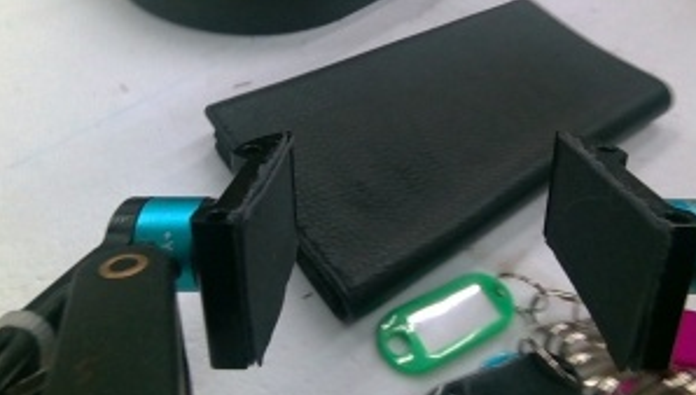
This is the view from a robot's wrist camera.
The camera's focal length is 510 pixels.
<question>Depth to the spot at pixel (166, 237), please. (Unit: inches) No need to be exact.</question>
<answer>Approximately 3 in</answer>
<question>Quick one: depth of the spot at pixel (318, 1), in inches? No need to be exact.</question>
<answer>Approximately 10 in</answer>
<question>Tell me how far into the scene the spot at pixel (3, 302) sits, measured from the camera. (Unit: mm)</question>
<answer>Approximately 160 mm</answer>
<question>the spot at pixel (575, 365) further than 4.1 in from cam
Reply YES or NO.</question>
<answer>YES</answer>
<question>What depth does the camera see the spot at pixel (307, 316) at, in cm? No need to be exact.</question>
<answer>Approximately 16 cm</answer>
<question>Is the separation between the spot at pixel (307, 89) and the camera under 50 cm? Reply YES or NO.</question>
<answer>YES</answer>
